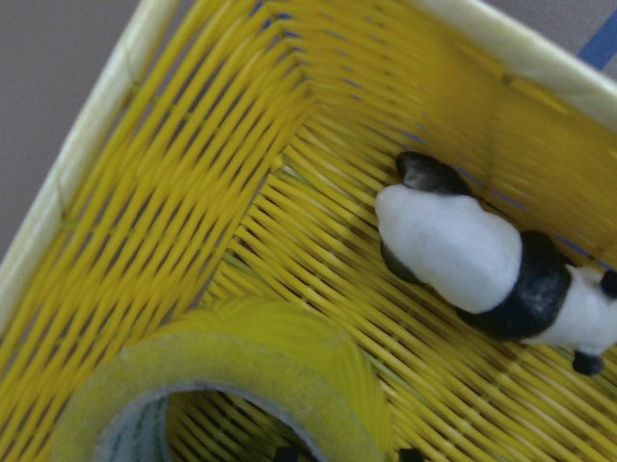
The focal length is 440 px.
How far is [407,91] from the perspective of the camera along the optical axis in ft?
0.44

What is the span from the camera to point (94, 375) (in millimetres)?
139

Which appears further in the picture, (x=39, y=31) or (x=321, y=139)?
(x=39, y=31)

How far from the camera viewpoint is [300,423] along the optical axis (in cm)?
12.7

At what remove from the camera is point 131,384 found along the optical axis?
136 millimetres

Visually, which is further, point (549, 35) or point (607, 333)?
point (549, 35)

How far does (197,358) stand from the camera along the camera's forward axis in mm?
132

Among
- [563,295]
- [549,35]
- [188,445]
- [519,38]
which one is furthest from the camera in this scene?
[188,445]

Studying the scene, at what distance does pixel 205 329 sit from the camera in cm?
13.7

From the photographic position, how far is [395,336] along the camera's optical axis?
0.17 meters

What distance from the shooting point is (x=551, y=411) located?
0.16 m

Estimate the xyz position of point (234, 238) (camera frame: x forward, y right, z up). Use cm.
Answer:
(18.5, -3.1, -0.4)

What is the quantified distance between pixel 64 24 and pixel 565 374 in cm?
25.3

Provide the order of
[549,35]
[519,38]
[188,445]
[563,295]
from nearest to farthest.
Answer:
[519,38], [563,295], [549,35], [188,445]

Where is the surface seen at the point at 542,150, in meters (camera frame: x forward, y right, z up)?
(0.119, 0.063, 0.021)

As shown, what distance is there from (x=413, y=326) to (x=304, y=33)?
0.370ft

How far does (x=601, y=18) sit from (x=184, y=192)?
0.534 feet

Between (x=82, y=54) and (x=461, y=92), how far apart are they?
0.554 ft

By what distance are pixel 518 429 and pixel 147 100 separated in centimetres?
17.3

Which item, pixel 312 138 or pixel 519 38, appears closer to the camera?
pixel 519 38

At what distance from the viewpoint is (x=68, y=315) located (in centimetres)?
15.3

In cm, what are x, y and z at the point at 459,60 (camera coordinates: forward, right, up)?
(11.1, 3.8, 4.2)

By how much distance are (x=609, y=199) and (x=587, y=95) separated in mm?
36
